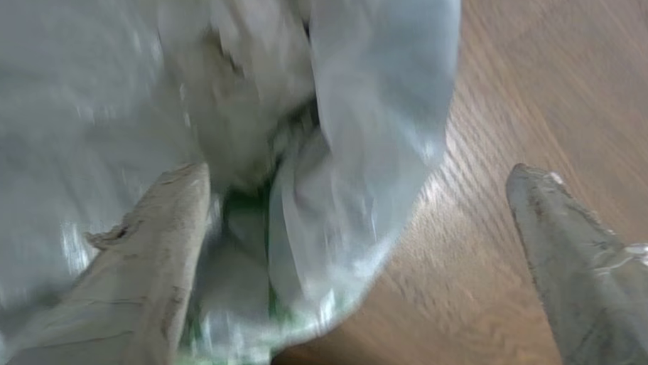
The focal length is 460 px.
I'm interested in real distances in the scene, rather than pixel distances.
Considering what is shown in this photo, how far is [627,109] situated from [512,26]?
0.578ft

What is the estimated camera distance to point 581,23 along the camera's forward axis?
43.8 centimetres

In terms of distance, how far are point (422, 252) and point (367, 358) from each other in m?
0.179

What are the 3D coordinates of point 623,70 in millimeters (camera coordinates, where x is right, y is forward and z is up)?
(305, 469, 113)

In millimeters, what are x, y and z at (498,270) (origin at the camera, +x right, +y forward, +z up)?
(220, 573, -111)

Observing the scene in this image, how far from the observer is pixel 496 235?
0.545 metres

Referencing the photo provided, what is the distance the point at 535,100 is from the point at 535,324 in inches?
13.26

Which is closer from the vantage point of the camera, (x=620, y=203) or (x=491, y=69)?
(x=491, y=69)

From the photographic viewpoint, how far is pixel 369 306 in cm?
56.5

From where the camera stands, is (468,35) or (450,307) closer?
(468,35)

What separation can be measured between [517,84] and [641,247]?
1.044ft

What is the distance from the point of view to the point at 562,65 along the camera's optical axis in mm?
456

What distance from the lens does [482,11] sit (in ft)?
1.378

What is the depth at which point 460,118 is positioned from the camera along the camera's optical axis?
1.522 ft

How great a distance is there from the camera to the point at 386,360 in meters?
0.617

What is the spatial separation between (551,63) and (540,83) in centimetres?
2.1

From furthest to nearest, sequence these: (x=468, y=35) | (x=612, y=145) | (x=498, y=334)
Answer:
(x=498, y=334), (x=612, y=145), (x=468, y=35)

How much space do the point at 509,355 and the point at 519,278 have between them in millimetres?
150

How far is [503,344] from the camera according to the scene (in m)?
0.646

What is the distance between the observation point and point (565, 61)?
0.454 m

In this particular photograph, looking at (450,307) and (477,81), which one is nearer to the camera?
(477,81)

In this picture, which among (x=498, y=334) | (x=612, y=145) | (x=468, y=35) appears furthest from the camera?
(x=498, y=334)

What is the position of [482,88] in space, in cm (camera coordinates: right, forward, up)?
(15.5, 45.4, 9.1)
